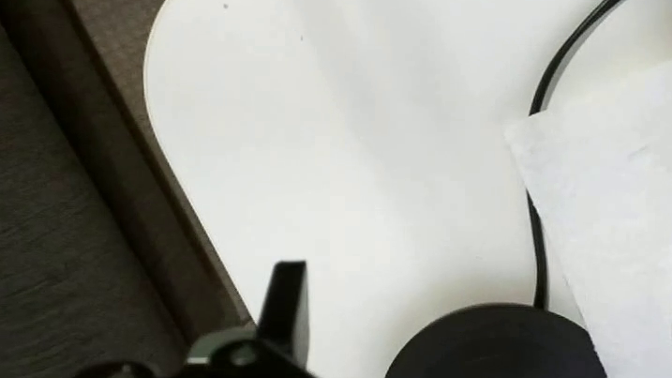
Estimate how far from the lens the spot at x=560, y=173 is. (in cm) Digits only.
37.1

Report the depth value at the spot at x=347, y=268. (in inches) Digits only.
16.2

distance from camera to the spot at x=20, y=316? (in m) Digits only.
0.836

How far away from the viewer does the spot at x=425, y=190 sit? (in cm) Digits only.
38.7

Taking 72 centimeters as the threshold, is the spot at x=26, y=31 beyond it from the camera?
Yep

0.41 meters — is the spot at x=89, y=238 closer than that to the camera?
Nope

